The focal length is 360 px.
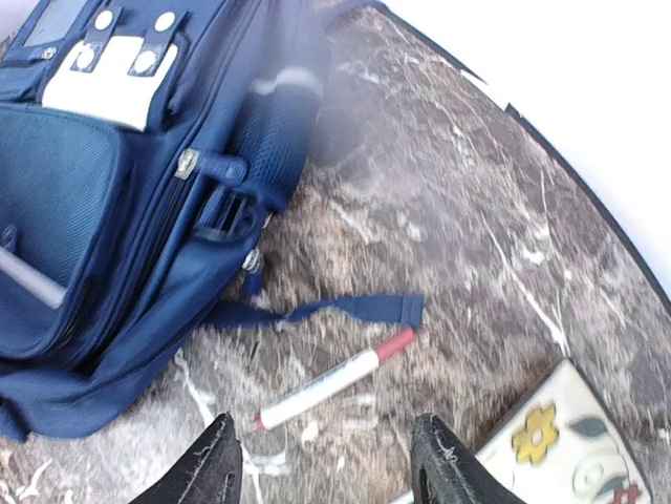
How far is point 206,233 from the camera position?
19.7 centimetres

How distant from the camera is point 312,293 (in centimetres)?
25.3

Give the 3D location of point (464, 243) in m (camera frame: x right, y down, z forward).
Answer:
(0.109, -0.007, 0.267)

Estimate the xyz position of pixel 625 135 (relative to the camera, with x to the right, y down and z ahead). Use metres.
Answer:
(0.272, -0.106, 0.235)

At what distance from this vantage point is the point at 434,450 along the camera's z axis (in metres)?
0.076

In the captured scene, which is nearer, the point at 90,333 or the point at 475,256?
the point at 90,333

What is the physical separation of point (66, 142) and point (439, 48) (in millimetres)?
362

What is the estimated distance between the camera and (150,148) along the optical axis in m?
0.188

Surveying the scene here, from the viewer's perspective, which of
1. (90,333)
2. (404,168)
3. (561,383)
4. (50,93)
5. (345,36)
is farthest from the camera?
(345,36)

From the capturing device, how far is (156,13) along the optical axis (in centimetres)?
20.1

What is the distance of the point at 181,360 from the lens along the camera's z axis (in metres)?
0.235

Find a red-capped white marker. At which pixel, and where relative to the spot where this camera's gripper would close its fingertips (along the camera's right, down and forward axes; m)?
(333,380), offset (0.005, 0.032, 0.133)

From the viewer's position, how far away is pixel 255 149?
0.677 ft

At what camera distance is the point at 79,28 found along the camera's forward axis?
0.685 feet

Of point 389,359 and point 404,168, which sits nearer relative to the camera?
point 389,359

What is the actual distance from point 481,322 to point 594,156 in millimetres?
213

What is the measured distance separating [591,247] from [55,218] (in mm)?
419

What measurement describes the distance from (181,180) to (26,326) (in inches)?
5.20
